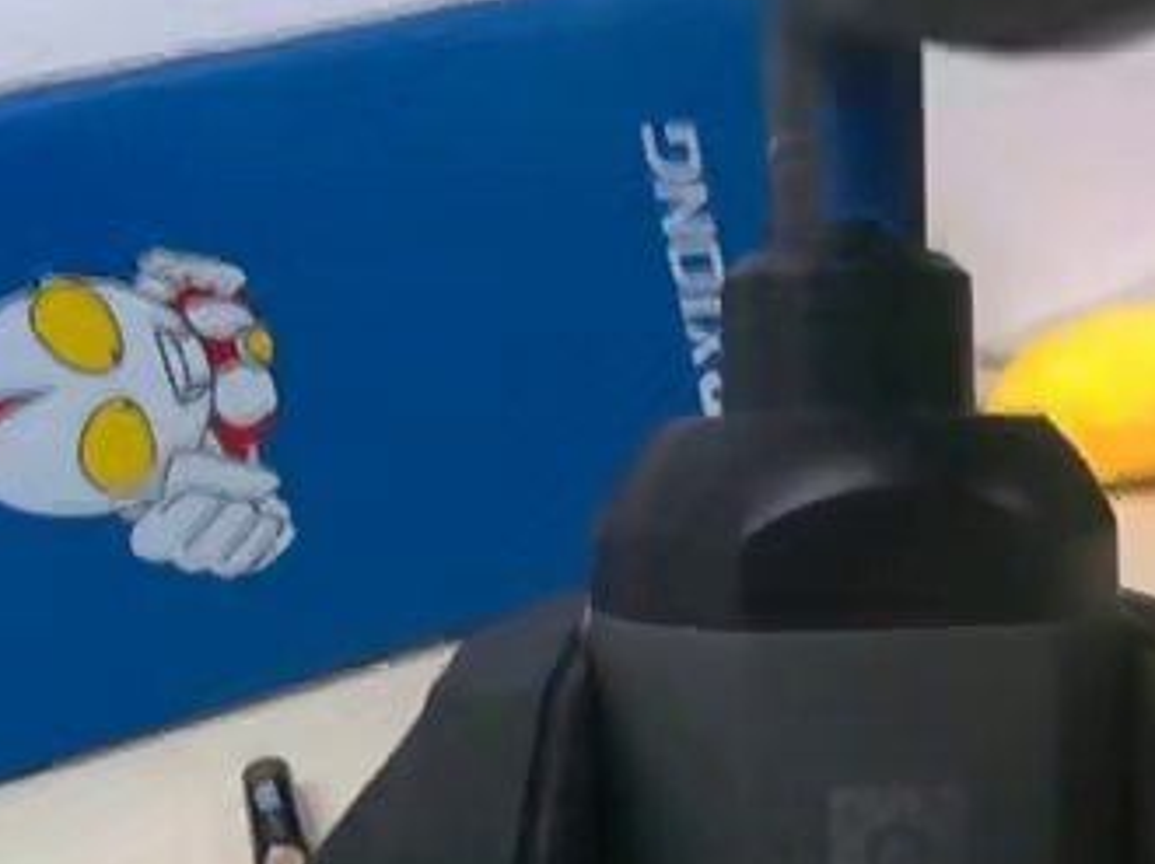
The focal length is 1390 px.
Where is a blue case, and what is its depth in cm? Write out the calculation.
Location: (61, 421)
Opposite edges: (147, 72), (281, 687)
Apparent span = √((281 − 147)² + (687 − 72)²) = 629 px
Actual span ≈ 18.8 cm
Distance from the camera = focal length × actual span / apparent span = 1390 × 18.8 / 629 = 41.5 cm
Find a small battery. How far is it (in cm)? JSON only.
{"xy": [271, 788], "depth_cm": 35.5}
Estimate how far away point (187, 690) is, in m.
0.425
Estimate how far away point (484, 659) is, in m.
0.088
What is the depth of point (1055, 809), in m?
0.081
